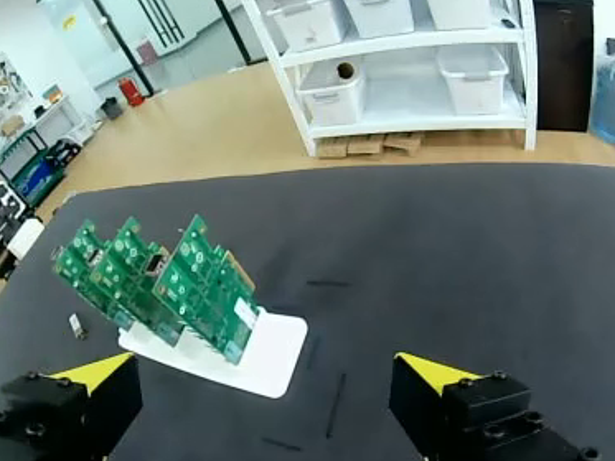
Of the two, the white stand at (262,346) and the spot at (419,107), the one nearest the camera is the white stand at (262,346).
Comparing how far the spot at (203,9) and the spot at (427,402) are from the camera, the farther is the spot at (203,9).
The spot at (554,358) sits 21.4 cm from the camera.
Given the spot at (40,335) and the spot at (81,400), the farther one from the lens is the spot at (40,335).
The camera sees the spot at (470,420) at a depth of 6.6 cm.
